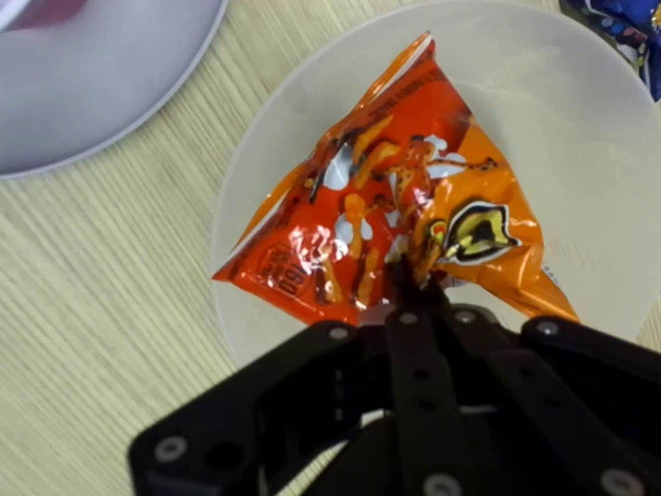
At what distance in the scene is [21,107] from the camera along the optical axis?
23.3cm

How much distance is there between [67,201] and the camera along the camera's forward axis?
25.5 centimetres

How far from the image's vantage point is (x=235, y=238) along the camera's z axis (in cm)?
19.5

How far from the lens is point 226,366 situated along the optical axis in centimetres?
30.0

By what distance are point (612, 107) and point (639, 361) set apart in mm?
145

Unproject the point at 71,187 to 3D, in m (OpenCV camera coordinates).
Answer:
(-0.133, -0.031, 0.254)

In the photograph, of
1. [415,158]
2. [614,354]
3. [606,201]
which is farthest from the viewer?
[606,201]

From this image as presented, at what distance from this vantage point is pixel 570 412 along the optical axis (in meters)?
0.084

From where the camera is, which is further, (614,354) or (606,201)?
(606,201)

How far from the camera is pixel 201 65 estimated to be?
249 millimetres

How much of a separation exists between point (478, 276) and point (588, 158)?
13.3 centimetres

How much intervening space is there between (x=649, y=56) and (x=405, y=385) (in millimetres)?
258

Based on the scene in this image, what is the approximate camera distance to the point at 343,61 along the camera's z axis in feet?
0.620

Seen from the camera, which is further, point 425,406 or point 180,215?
point 180,215

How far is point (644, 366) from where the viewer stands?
0.346ft

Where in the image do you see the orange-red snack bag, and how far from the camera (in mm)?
(403, 187), 146 mm

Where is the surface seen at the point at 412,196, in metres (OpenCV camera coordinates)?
(0.023, -0.015, 0.145)

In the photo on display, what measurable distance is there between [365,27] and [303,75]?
0.090 ft
